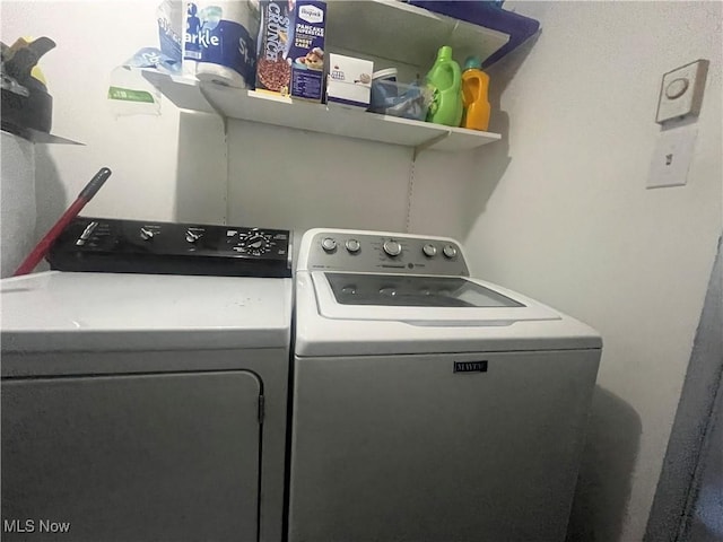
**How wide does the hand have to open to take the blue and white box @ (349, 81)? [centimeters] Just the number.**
11.3

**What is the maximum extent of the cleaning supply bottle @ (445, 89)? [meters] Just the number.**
0.238

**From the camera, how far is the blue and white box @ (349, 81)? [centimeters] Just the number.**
103.7

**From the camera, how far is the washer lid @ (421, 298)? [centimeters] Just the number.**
99.7

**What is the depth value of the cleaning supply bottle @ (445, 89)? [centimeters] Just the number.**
121.2

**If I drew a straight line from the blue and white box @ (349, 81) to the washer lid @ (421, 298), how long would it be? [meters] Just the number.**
0.576

